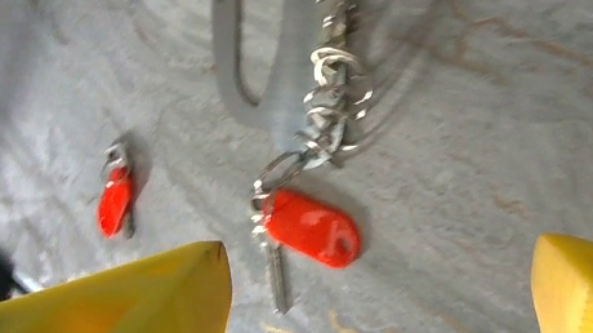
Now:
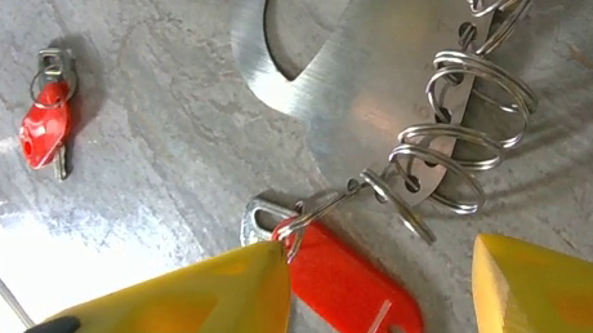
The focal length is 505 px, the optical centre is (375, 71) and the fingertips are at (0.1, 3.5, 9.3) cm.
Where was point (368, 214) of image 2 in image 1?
[313, 172]
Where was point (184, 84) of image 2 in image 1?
[198, 136]
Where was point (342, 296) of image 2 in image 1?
[307, 232]
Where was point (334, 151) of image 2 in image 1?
[287, 140]
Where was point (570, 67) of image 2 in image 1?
[388, 43]
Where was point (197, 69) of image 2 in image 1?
[205, 122]
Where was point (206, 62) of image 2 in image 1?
[209, 116]
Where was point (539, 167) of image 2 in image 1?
[389, 103]
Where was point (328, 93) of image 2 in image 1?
[277, 105]
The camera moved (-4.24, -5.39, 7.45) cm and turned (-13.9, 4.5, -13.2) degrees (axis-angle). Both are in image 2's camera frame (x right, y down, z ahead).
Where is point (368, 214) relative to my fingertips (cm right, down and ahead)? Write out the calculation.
Match in image 1: (313, 172)
Lens distortion: small
Corrected for the turn = (313, 172) rotated by (13.9, -4.5, 13.2) degrees = (266, 28)
Shift in y = 28 - 214 = -186 px
Pixels from centre = 28 - 71 = -43 px
Depth = (focal length * move down - pixels from centre * move ahead) / shift = (505 * (-5.39) - (-43) * 7.45) / (-186) = (-2721.95 - (-320.35)) / (-186) = -2401.6 / (-186) = 12.9 cm
Right of the camera = (x - centre x) * depth / focal length = (368 - 375) * 12.9 / 505 = -0.2 cm
Down from the camera = (y - centre y) * depth / focal length = (214 - 71) * 12.9 / 505 = 3.7 cm
Offset = (right, down, depth) - fingertips = (-0.2, 3.7, 12.9) - (0.1, 3.5, 9.3) = (-0.3, 0.2, 3.6) cm
Between the fingers? no
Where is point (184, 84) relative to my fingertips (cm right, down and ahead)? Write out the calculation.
Match in image 1: (198, 136)
Lens distortion: small
Corrected for the turn = (198, 136) rotated by (13.9, -4.5, 13.2) degrees = (154, -35)
Shift in y = -35 - 84 = -119 px
Pixels from centre = -35 - 71 = -106 px
Depth = (focal length * move down - pixels from centre * move ahead) / shift = (505 * (-5.39) - (-106) * 7.45) / (-119) = (-2721.95 - (-789.7)) / (-119) = -1932.25 / (-119) = 16.2 cm
Right of the camera = (x - centre x) * depth / focal length = (184 - 375) * 16.2 / 505 = -6.1 cm
Down from the camera = (y - centre y) * depth / focal length = (84 - 71) * 16.2 / 505 = 0.4 cm
Offset = (right, down, depth) - fingertips = (-6.1, 0.4, 16.2) - (0.1, 3.5, 9.3) = (-6.2, -3.1, 6.9) cm
Between the fingers? no
